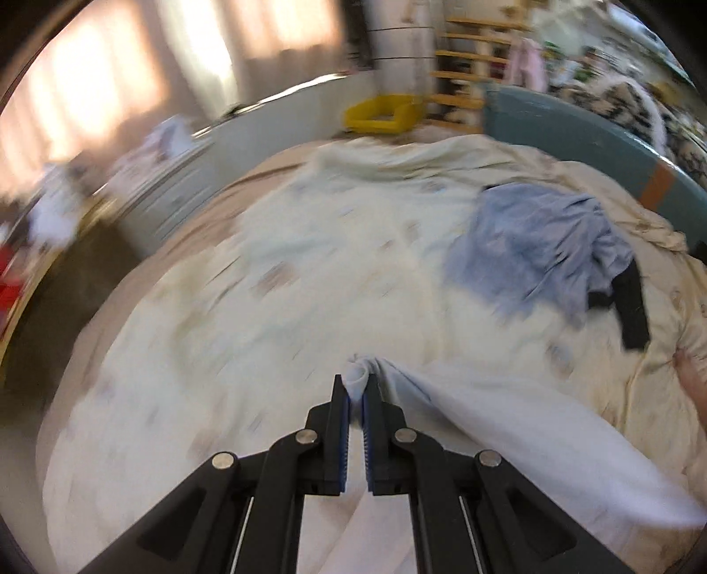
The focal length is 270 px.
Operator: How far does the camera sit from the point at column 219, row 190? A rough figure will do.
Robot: 38 in.
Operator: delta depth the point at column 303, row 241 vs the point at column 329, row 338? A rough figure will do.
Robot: 4 in.
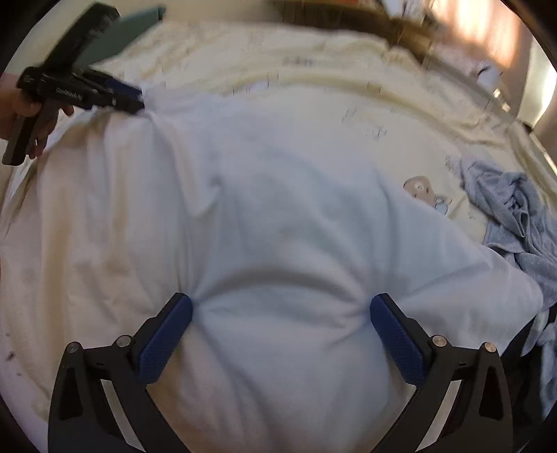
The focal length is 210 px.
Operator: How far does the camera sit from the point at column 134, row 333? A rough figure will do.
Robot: 4 in.
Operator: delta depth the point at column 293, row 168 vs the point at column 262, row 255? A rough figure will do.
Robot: 1 in.
